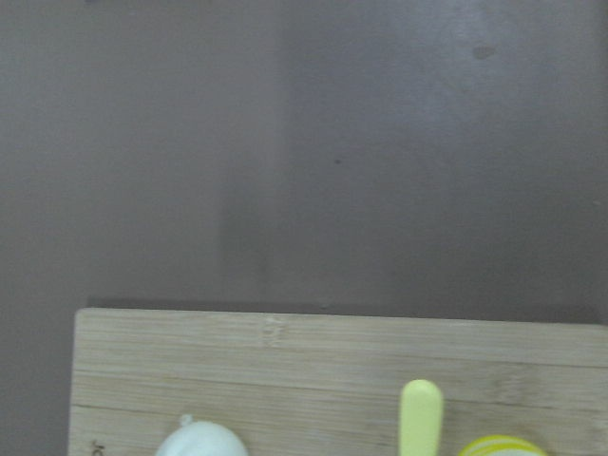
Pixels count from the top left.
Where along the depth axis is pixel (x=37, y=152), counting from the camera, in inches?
Roughly 13.6 inches.
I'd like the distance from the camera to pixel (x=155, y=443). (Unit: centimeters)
Its depth is about 27.7 centimeters.
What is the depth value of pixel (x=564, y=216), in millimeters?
Roughly 254 millimeters.
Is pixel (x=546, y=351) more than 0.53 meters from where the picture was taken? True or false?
false
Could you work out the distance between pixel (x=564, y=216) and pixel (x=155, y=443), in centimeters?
Somewhere around 28.5 centimeters.
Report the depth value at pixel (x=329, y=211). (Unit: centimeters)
Its depth is about 28.7 centimeters.
